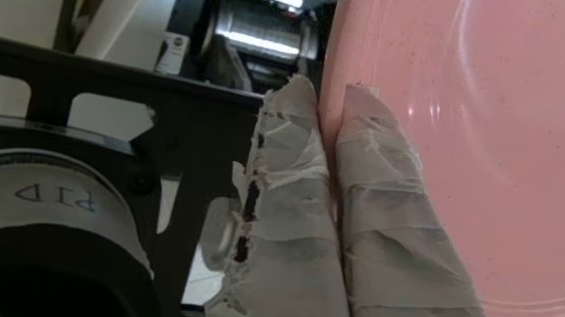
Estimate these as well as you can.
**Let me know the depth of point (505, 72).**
approximately 16.5 centimeters

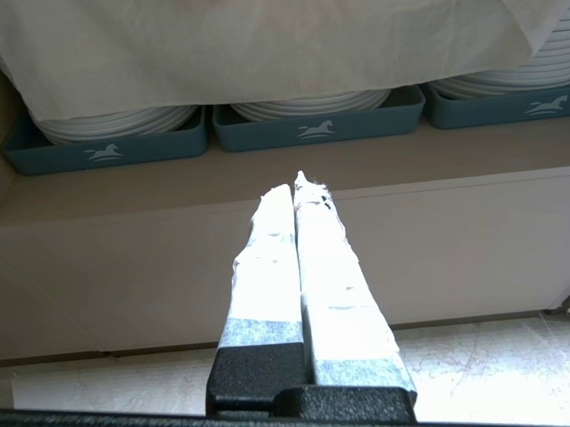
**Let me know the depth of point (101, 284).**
approximately 50.6 centimeters

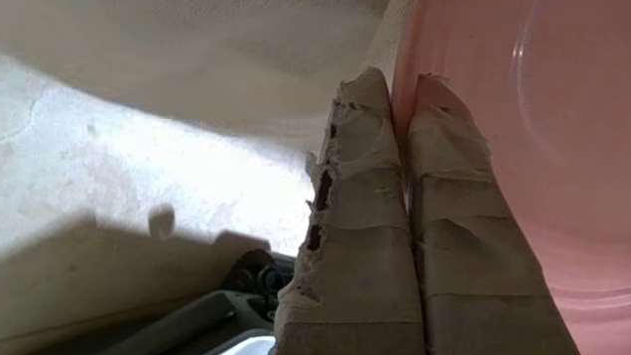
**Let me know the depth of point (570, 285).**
approximately 19.2 centimeters

